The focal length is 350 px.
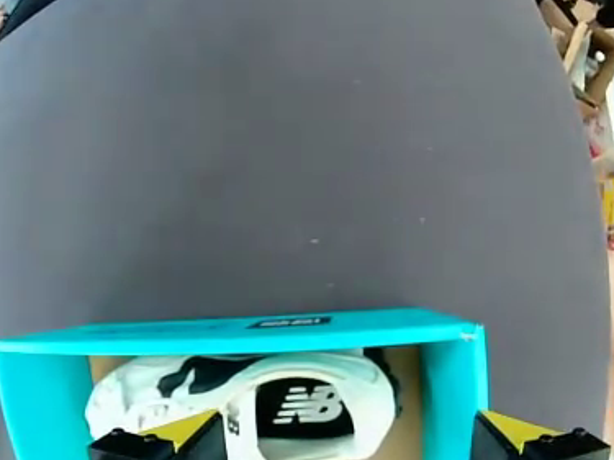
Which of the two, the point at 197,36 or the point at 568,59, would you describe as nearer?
the point at 197,36

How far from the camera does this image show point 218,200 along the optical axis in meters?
0.331

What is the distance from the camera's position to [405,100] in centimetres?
33.0

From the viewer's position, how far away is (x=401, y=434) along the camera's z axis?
0.271 meters

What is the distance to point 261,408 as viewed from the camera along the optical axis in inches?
9.78

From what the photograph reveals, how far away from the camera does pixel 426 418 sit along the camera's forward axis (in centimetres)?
26.4

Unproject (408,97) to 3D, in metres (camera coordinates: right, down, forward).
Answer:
(0.100, -0.140, 0.330)

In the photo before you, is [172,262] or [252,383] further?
[172,262]

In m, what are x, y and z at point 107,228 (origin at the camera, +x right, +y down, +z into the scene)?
(-0.224, -0.010, 0.343)

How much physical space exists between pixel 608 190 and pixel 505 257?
117.7 centimetres

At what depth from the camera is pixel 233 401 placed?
0.201 metres

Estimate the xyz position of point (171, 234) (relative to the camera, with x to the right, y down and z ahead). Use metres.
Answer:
(-0.137, 0.001, 0.331)

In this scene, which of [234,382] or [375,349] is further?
[375,349]

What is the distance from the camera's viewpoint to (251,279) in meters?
0.315

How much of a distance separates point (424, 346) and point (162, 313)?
25.1 centimetres

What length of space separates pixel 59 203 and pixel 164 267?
19.2cm

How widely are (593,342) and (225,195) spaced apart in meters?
0.420

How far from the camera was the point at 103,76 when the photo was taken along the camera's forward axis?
38.6 cm

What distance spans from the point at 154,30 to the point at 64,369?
16.83 inches

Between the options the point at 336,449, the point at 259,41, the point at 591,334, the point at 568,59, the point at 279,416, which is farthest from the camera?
the point at 568,59

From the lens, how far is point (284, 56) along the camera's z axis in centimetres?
35.3

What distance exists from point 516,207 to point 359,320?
0.209 metres

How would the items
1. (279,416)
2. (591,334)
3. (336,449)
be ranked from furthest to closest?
(591,334)
(279,416)
(336,449)
